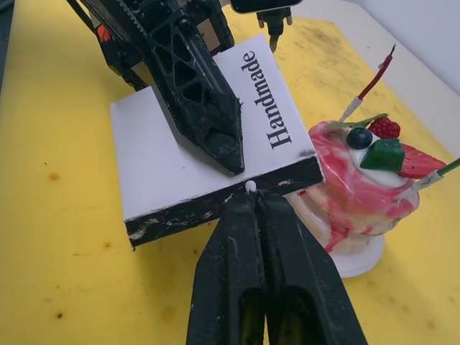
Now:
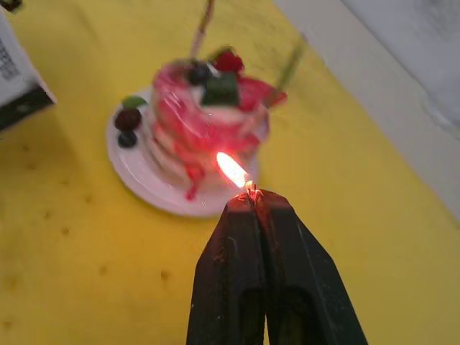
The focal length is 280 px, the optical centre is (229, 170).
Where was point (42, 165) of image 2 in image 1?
hidden
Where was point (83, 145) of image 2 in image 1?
hidden
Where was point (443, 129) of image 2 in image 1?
out of view
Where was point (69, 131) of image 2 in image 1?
hidden
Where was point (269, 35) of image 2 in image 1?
[373, 101]
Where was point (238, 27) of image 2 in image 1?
[344, 91]
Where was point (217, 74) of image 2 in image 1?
[377, 139]
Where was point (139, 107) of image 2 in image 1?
hidden
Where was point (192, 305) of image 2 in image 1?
on the gripper
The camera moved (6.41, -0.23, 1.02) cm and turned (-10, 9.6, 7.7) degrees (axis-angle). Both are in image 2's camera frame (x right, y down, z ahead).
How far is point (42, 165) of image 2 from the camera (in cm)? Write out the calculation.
In image 1: hidden, so can't triangulate
Estimated depth ≈ 18.1 cm
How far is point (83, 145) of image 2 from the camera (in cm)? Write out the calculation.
In image 1: hidden, so can't triangulate
Estimated depth ≈ 20.0 cm
